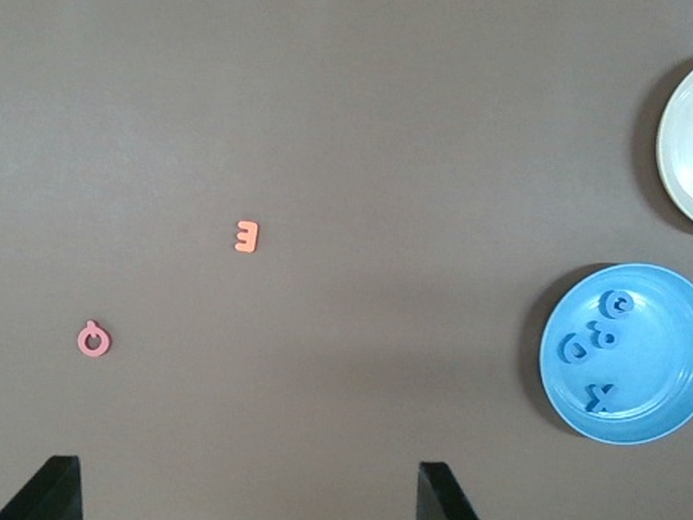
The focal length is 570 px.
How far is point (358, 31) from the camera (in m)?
0.60
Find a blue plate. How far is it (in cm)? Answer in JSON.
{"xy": [631, 343], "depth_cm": 63.2}
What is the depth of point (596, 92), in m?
0.61
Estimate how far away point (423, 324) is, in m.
0.63
